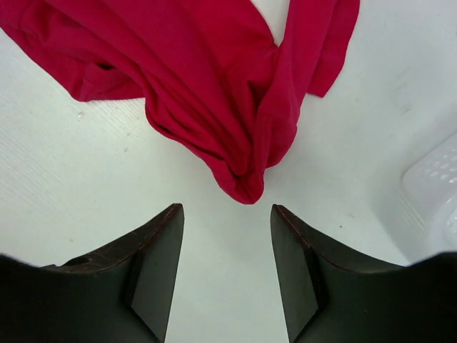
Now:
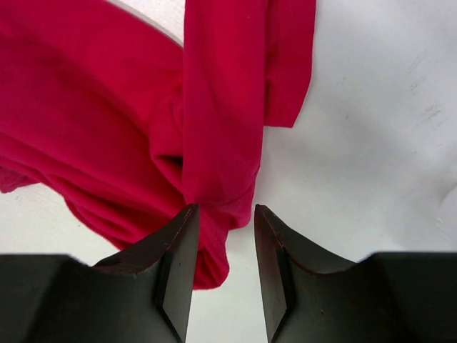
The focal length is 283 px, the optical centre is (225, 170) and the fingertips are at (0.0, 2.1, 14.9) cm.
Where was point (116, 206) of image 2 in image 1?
[196, 118]
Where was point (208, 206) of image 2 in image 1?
[274, 127]
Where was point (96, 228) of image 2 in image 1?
[174, 134]
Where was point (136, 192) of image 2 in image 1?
[217, 109]
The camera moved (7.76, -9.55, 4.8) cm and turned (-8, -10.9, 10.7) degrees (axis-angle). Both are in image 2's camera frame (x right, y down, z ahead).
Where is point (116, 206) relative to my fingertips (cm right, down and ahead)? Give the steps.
In image 1: (196, 118)
Lens distortion: small
Without the rotation = (196, 118) rotated by (8, 10.9, -10.7) degrees = (236, 78)
Shift in y = 78 - 206 = -128 px
Pixels from centre = 78 - 170 = -92 px
Depth = (focal length × move down - pixels from centre × move ahead) / shift = (283 × (-9.55) - (-92) × 4.8) / (-128) = (-2702.65 - (-441.6)) / (-128) = -2261.05 / (-128) = 17.7 cm
Right of the camera = (x - centre x) × depth / focal length = (116 - 225) × 17.7 / 283 = -6.8 cm
Down from the camera = (y - centre y) × depth / focal length = (206 - 170) × 17.7 / 283 = 2.3 cm
From the fingertips = (right, down, depth) - fingertips = (-6.8, 2.3, 17.7) - (0.0, 2.1, 14.9) = (-6.8, 0.2, 2.8) cm
Between the fingers? no
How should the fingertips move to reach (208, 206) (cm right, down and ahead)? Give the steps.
In image 1: (274, 127)
Lens distortion: small
Without the rotation = (274, 127) rotated by (8, 10.9, -10.7) degrees = (321, 68)
Shift in y = 68 - 206 = -138 px
Pixels from centre = 68 - 170 = -102 px
Depth = (focal length × move down - pixels from centre × move ahead) / shift = (283 × (-9.55) - (-102) × 4.8) / (-138) = (-2702.65 - (-489.6)) / (-138) = -2213.05 / (-138) = 16.0 cm
Right of the camera = (x - centre x) × depth / focal length = (208 - 225) × 16.0 / 283 = -1.0 cm
Down from the camera = (y - centre y) × depth / focal length = (206 - 170) × 16.0 / 283 = 2.0 cm
From the fingertips = (right, down, depth) - fingertips = (-1.0, 2.0, 16.0) - (0.0, 2.1, 14.9) = (-1.0, -0.1, 1.1) cm
Between the fingers? maybe
